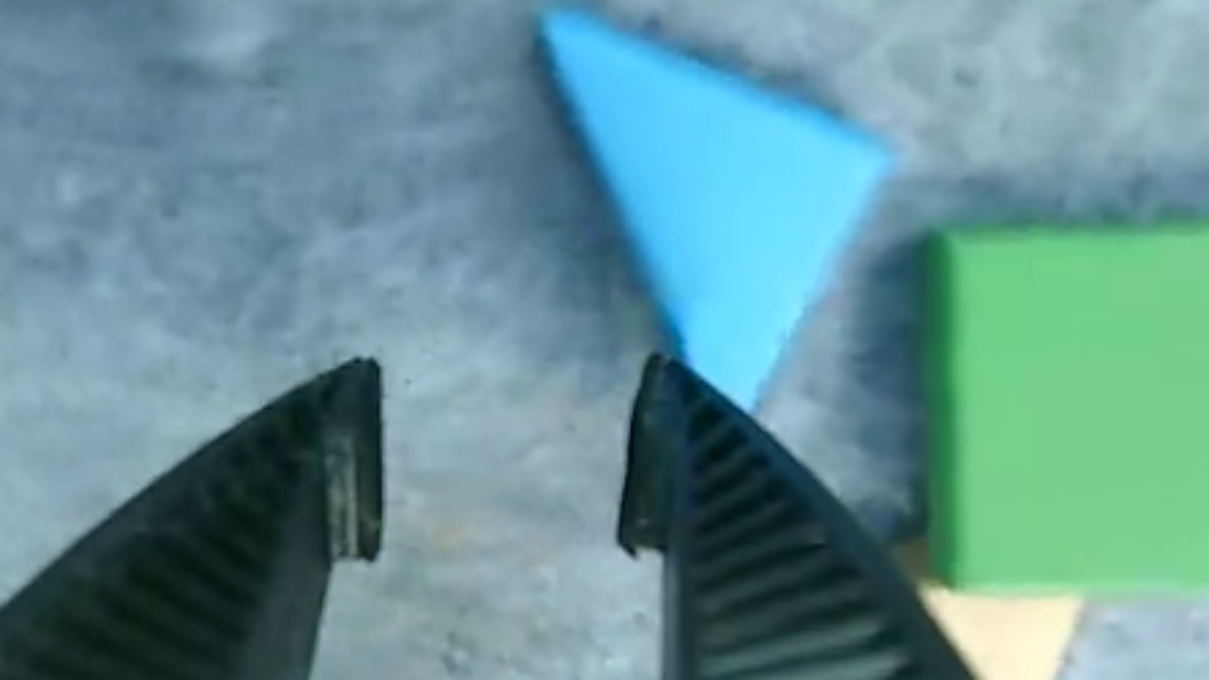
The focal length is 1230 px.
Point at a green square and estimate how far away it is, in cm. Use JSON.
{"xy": [1120, 372], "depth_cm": 11.5}
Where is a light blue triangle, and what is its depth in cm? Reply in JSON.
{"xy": [743, 189], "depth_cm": 11.3}
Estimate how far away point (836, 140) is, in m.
0.112
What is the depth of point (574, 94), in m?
0.111
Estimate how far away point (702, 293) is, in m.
0.117
